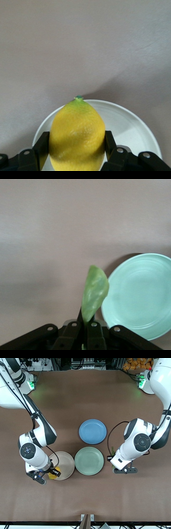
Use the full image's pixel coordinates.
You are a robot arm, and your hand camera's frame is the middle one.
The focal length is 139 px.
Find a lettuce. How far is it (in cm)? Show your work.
Position in the image: (94, 298)
Opposite edges: (90, 319), (100, 268)
Size in the image = sqrt((100 - 90)**2 + (319 - 268)**2) = 52 px
True size ~ 5.0 cm
Depth = focal length * true size / size in the image = 139 * 5.0 / 52 = 13.4 cm
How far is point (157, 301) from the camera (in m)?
0.304
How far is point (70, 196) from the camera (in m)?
0.255
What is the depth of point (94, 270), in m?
0.139
